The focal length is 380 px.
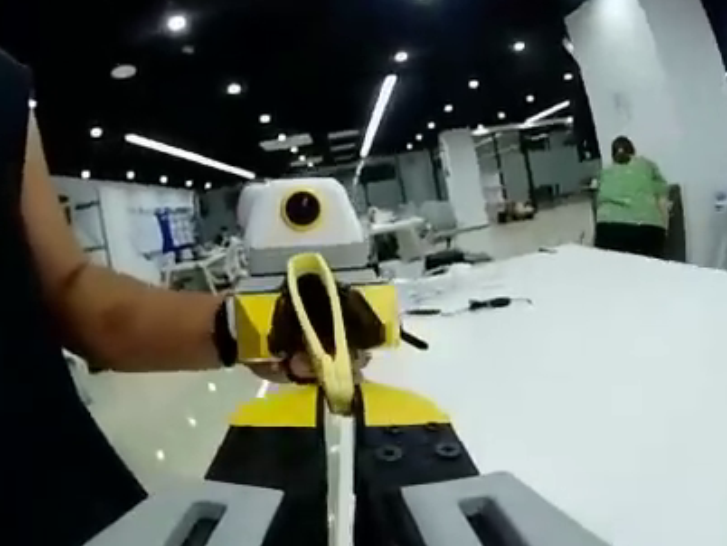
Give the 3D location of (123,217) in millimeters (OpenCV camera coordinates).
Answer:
(-3441, -694, 4689)

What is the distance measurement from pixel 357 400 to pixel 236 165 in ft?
18.17

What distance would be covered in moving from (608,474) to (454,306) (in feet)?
2.90

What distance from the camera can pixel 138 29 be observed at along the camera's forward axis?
2.22 metres

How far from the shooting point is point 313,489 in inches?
2.78

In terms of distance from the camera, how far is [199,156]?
15.905 ft

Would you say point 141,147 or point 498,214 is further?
point 498,214

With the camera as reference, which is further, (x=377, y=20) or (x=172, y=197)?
(x=172, y=197)

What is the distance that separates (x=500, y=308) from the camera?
1.18m

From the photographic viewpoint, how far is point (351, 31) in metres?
3.07

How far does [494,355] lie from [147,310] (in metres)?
0.77

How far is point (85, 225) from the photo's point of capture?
3999mm

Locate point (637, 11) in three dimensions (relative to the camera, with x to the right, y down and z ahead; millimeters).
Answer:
(2084, -1797, 1760)

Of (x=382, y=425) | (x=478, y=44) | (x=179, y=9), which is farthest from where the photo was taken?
(x=478, y=44)

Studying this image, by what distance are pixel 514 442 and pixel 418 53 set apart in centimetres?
415.3

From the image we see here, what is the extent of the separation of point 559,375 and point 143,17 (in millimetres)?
3299

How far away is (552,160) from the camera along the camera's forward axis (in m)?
5.09

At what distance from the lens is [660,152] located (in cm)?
207.6

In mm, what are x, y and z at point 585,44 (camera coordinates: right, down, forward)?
(2015, -1923, 2511)

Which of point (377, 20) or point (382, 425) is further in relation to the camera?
point (377, 20)

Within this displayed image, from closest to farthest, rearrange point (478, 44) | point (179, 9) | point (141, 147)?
point (179, 9) < point (478, 44) < point (141, 147)

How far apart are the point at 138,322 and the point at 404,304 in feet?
3.73

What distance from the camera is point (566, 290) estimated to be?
3.823 ft
